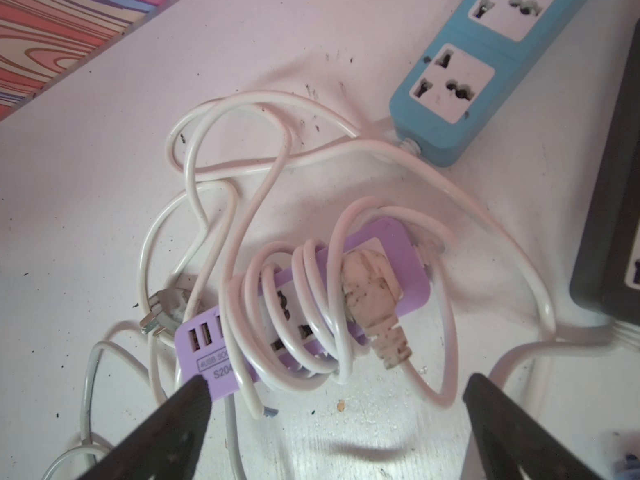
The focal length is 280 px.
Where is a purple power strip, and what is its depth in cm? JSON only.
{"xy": [203, 358], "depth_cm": 17.4}
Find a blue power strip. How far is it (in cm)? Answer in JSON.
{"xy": [503, 26], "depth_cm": 16.1}
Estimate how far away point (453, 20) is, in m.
0.170
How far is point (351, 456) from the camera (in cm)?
19.3
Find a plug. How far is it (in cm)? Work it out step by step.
Pixel: (369, 282)
Edge pixels: (347, 313), (395, 305)
Size in the image = √((395 - 347)² + (313 - 305)²) = 49 px
Actual size ≈ 2.2 cm
Distance = focal length · actual size / size in the image = 280 · 2.2 / 49 = 12.6 cm
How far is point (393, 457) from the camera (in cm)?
18.3
